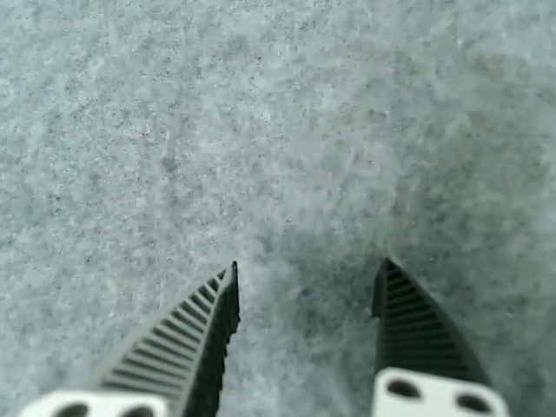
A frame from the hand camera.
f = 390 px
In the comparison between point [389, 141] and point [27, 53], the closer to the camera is point [389, 141].
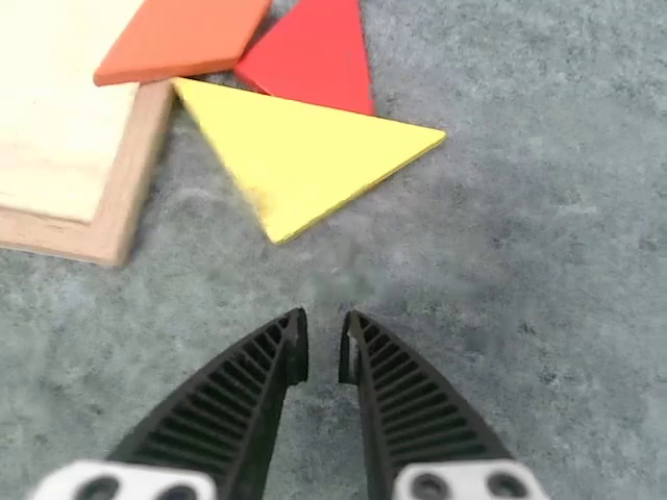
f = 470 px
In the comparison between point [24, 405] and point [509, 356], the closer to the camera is point [24, 405].
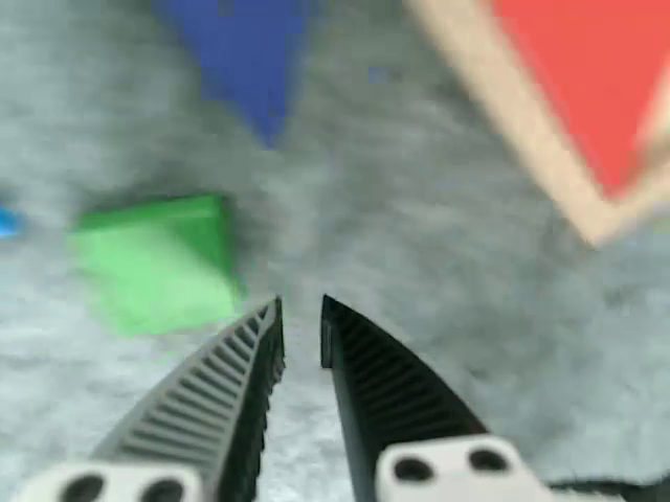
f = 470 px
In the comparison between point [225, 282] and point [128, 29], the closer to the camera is point [128, 29].
